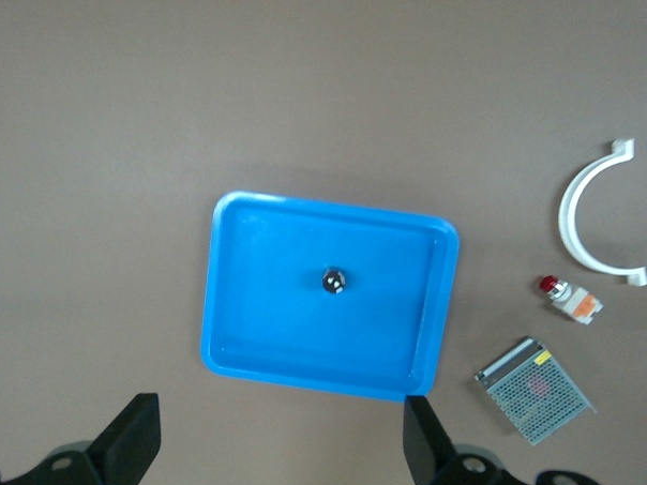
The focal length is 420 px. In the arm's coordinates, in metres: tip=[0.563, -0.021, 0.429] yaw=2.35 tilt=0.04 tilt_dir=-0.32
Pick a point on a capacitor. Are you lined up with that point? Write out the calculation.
Capacitor: at (334, 282)
Where the gripper would land: (312, 272)
Offset right in the picture ≈ 0.030 m
Offset up in the picture ≈ -0.007 m
Picture right, in the arm's axes = (cos(yaw), sin(yaw)) = (cos(2.35), sin(2.35)) = (-0.703, 0.711)
Picture up, in the arm's axes = (-sin(yaw), cos(yaw)) = (-0.711, -0.703)
Move = offset right × picture right + offset up × picture up = 0.030 × (-0.703, 0.711) + (-0.007) × (-0.711, -0.703) = (-0.016, 0.026) m
New position = tip + move = (0.563, -0.021) + (-0.016, 0.026) = (0.547, 0.005) m
Length of the move = √((-0.016)² + 0.026²) = 0.031 m
Lined up (within 0.02 m)? 0.031 ≥ 0.02, so no
